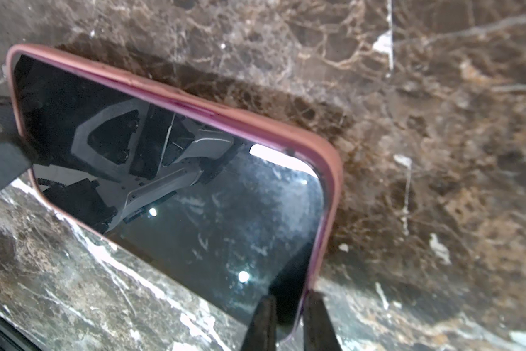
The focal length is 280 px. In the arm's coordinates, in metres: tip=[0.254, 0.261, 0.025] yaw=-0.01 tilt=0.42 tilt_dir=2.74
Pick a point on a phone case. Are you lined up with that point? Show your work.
Phone case: at (330, 183)
Spot straight below the gripper: (288, 307)
Error right in the image ≈ 0.013 m
Error up in the image ≈ 0.044 m
Image right, in the arm's axes = (cos(yaw), sin(yaw)) = (cos(-0.01), sin(-0.01)) = (1.000, -0.010)
Image up, in the arm's axes = (-sin(yaw), cos(yaw)) = (0.010, 1.000)
Move = error right · image right + error up · image up = 0.013 · (1.000, -0.010) + 0.044 · (0.010, 1.000) = (0.013, 0.044) m
New position = tip + move = (0.254, 0.261) + (0.013, 0.044) = (0.267, 0.305) m
Length of the move = √(0.013² + 0.044²) = 0.046 m
Lined up (within 0.02 m)? 0.046 ≥ 0.02, so no
